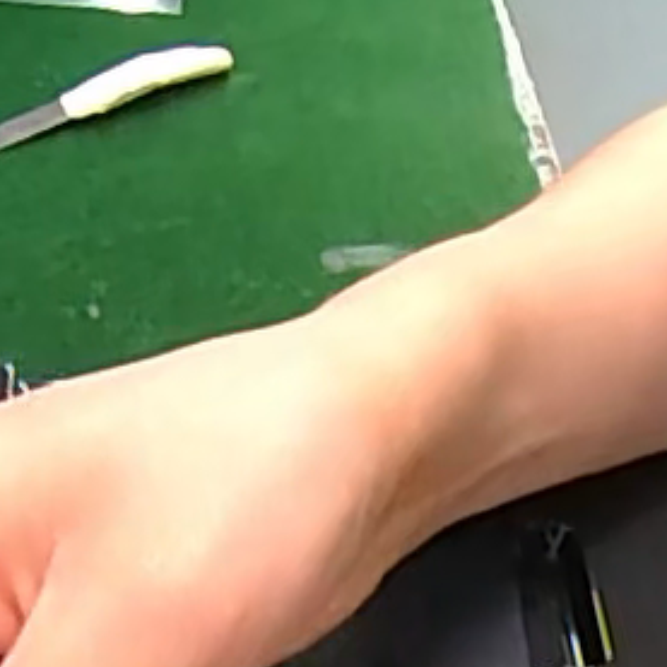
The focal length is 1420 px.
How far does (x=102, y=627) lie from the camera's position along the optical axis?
0.185m

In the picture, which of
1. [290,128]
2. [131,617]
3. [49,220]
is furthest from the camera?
[290,128]

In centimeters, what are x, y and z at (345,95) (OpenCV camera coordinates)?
(0.4, -7.8, 46.5)

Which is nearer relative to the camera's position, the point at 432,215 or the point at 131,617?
the point at 131,617

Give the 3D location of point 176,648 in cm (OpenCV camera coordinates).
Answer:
(-2.1, 4.2, 18.9)

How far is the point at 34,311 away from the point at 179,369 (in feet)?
0.560

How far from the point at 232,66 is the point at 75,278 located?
0.106m

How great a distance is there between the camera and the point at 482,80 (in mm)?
484

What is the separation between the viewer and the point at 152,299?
393 millimetres

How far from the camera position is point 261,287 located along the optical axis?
1.324 ft

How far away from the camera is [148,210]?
41.6 centimetres

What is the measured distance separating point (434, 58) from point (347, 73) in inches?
1.29

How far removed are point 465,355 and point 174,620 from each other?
0.079 m

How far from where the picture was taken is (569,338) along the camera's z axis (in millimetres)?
281

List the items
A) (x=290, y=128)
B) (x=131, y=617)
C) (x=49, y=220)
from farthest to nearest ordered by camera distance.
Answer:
1. (x=290, y=128)
2. (x=49, y=220)
3. (x=131, y=617)

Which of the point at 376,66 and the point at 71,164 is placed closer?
the point at 71,164

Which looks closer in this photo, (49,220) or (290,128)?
(49,220)

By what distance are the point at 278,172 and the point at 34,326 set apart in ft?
0.324

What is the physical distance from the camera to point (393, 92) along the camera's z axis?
471 millimetres

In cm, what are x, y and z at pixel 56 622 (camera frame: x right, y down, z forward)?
(-3.6, 3.8, 18.5)

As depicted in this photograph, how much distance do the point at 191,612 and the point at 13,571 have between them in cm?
2.5

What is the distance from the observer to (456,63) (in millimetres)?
487

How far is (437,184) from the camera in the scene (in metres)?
0.447
